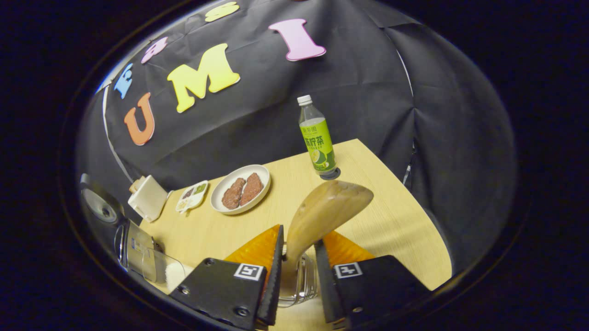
- Distance, the white plate at [240, 189] to the small dish at [192, 195]? No need to be exact.
- ~243 mm.
- How far away does the white plate at [240, 189] sit from the point where this was shot? No need to be exact.
- ~410 mm.
- What's the distance from my viewpoint to the green bottle at [316, 138]? No need to be exact.
- ~296 mm.
- What's the depth to the wooden spoon at [322, 216]? No need to be exact.
- ~74 mm.
- Along the viewing direction, how far away is the small dish at [192, 195]? No need to be exact.
- ~459 mm.
